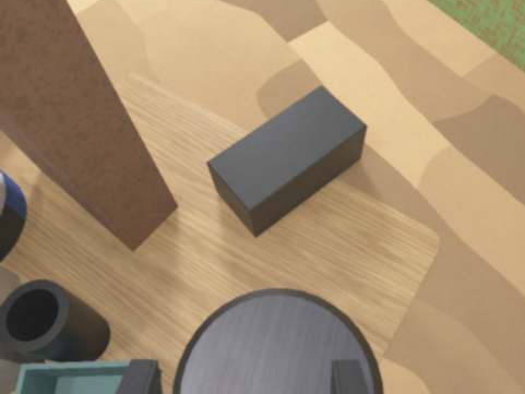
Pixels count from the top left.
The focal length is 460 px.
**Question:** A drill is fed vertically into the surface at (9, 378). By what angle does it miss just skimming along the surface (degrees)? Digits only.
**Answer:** 0

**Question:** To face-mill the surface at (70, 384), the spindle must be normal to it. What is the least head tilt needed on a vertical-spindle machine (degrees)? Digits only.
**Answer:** 0

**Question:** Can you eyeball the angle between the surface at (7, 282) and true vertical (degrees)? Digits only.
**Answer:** 0

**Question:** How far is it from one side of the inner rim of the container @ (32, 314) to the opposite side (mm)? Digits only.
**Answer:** 25

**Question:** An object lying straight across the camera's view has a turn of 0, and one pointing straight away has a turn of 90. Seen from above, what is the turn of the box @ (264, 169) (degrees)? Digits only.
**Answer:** 38

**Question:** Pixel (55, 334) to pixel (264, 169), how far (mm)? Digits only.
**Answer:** 140

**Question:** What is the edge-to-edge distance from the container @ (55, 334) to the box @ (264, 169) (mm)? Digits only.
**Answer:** 100

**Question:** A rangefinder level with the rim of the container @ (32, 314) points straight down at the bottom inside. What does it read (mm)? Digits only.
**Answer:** 58

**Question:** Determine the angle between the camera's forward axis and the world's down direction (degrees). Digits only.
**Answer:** 28

